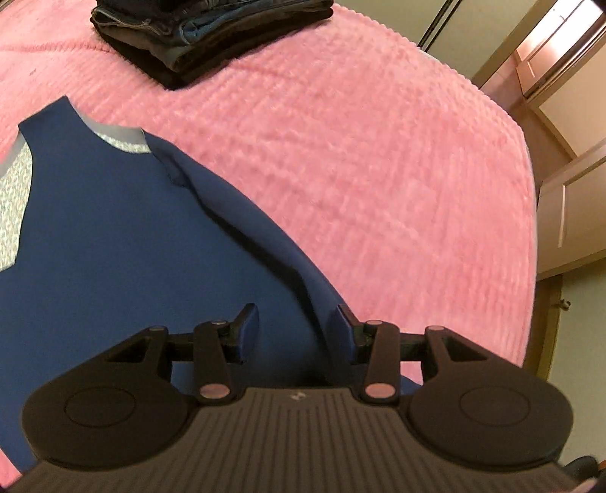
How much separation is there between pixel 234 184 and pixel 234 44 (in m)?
0.196

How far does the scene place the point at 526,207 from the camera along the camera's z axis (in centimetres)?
32.5

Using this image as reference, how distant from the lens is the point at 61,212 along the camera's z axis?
0.560 feet

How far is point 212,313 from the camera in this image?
16.9 cm

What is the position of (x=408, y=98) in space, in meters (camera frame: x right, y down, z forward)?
(0.146, -0.206, 0.332)

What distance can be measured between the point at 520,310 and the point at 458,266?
0.388ft

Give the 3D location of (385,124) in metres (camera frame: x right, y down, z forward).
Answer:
(0.099, -0.145, 0.302)

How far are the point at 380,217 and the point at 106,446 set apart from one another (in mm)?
259

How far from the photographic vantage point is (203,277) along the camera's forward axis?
0.586 ft

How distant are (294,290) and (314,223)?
79 millimetres

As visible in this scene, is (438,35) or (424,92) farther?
(438,35)

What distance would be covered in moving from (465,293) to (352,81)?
11.27 inches

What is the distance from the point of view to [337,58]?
0.328 m

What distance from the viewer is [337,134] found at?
280mm

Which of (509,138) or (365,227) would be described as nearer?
(365,227)

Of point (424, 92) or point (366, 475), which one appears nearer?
point (366, 475)

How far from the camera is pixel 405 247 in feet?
0.833

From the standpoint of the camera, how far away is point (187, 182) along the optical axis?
0.675 feet

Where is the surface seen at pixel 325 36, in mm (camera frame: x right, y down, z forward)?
(37, -324, 346)

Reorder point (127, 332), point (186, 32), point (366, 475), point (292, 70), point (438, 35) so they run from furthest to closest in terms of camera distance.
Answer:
1. point (438, 35)
2. point (292, 70)
3. point (186, 32)
4. point (127, 332)
5. point (366, 475)

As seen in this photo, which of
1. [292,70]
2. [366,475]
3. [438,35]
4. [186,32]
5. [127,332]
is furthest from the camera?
[438,35]

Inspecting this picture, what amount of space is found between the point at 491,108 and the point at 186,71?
51.0 centimetres

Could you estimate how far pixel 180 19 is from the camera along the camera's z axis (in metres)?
0.198
